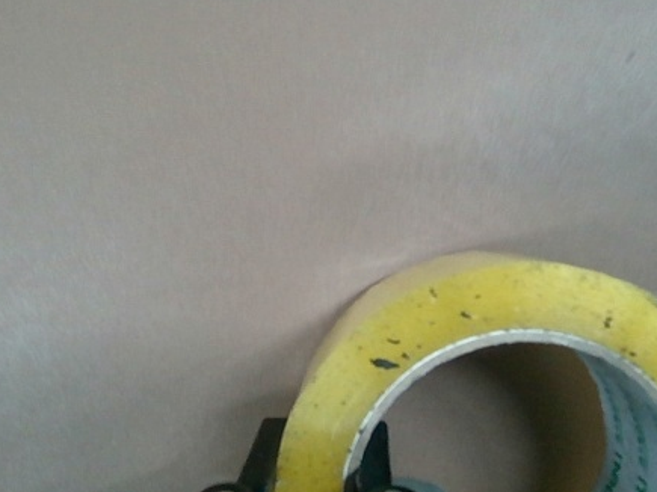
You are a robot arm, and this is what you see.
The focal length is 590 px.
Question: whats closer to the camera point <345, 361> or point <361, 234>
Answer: point <345, 361>

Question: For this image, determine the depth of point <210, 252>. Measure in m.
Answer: 0.177

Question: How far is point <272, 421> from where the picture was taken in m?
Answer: 0.160

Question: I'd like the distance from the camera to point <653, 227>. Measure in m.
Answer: 0.181

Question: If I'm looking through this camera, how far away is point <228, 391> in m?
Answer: 0.177

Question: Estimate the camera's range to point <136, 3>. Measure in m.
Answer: 0.178

